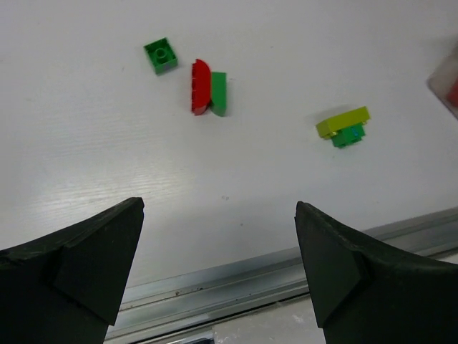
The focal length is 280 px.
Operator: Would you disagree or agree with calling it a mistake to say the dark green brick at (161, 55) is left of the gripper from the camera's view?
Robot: Disagree.
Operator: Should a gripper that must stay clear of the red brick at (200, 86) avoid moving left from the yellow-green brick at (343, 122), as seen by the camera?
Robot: Yes.
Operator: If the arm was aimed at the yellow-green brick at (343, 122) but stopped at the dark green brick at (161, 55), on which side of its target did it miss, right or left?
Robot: Left.
